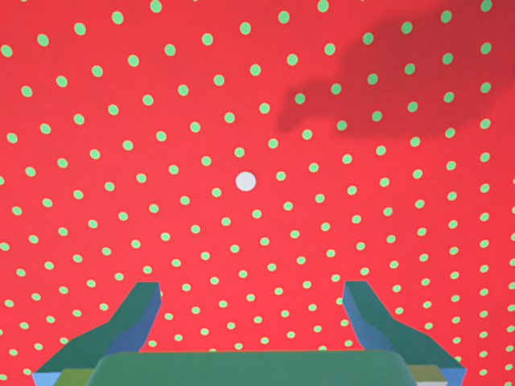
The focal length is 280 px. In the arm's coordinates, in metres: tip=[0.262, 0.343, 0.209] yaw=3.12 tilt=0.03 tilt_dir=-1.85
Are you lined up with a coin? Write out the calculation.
Coin: at (245, 181)
Where the gripper would land: (251, 187)
Error right in the picture ≈ -0.005 m
Error up in the picture ≈ 0.006 m
Picture right, in the arm's axes = (cos(yaw), sin(yaw)) = (cos(3.12), sin(3.12)) = (-1.000, 0.022)
Picture up, in the arm's axes = (-sin(yaw), cos(yaw)) = (-0.022, -1.000)
Move = error right × picture right + error up × picture up = -0.005 × (-1.000, 0.022) + 0.006 × (-0.022, -1.000) = (0.005, -0.006) m
Goal = tip + move = (0.262, 0.343) + (0.005, -0.006) = (0.267, 0.337) m
Distance to move = √(0.005² + (-0.006)²) = 0.008 m
Lined up (within 0.02 m)? 0.008 < 0.02, so yes
